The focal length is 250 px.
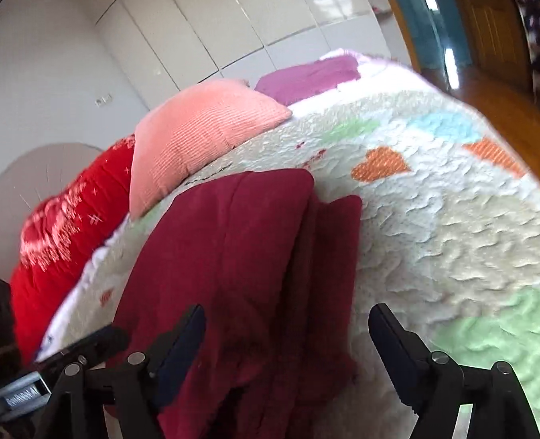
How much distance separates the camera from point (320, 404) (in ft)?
0.354

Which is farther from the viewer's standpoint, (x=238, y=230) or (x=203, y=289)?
(x=238, y=230)

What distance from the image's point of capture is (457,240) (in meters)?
0.137

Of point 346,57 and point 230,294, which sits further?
point 346,57

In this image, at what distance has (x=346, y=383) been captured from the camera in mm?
113

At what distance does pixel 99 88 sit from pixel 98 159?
5.085ft

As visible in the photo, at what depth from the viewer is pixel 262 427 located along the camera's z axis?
9.7cm

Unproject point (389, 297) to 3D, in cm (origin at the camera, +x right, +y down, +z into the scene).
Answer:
(7.6, 4.9, 13.9)

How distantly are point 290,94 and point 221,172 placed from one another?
1.105 ft

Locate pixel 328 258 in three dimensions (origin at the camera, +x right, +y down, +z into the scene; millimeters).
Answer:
(41, 27, 168)

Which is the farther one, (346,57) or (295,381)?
(346,57)

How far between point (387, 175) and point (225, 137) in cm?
36.6

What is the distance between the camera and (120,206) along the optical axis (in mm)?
623

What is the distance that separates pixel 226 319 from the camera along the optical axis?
13.3 cm

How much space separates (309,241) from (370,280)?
0.050 m

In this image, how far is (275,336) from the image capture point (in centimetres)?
13.0

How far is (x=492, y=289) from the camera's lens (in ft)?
0.330

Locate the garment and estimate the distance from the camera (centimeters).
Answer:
(242, 262), 15.6 centimeters
